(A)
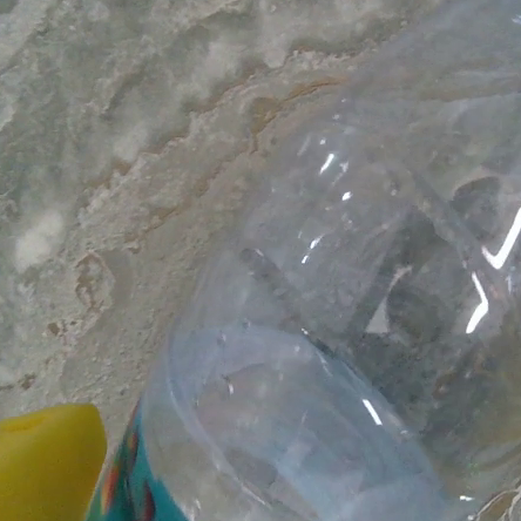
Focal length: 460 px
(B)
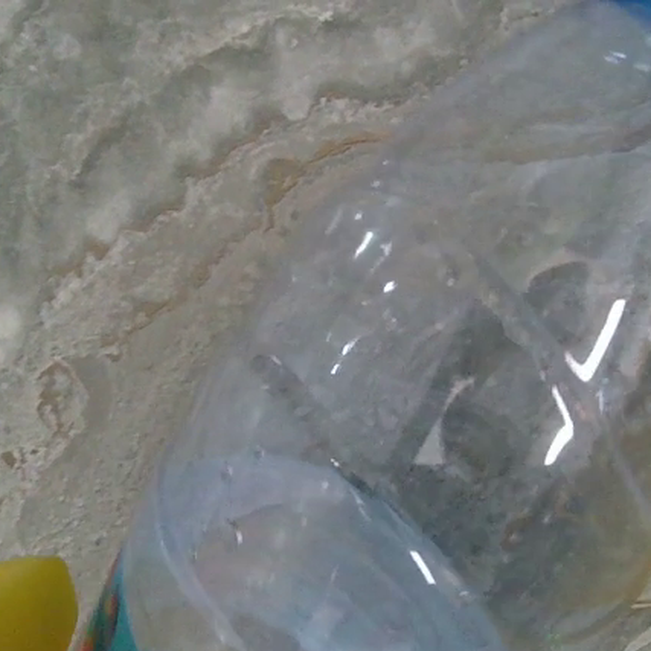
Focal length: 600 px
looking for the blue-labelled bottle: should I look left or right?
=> right
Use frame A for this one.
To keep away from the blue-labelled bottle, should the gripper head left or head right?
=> left
